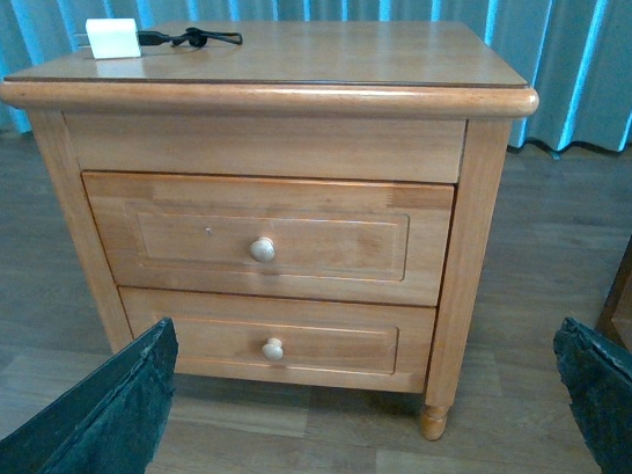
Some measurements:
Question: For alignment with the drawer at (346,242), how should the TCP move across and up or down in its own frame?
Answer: 1.7 centimeters to the right, 18.1 centimeters down

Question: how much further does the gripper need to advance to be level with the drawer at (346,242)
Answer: 32.3 centimeters

